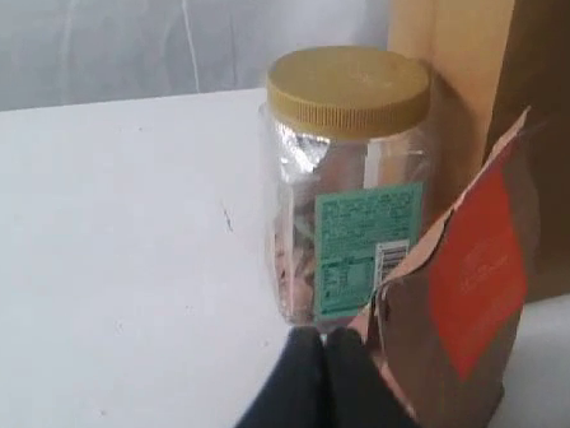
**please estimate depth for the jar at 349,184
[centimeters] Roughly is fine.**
I'd estimate 34 centimeters.

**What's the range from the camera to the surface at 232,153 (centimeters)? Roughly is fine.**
Depth: 61 centimeters.

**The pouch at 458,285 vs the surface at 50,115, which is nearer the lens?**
The pouch at 458,285 is nearer.

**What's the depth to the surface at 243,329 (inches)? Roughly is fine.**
Roughly 16 inches from the viewpoint.

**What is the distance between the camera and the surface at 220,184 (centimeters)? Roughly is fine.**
I'd estimate 56 centimeters.

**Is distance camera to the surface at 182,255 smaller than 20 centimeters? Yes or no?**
No

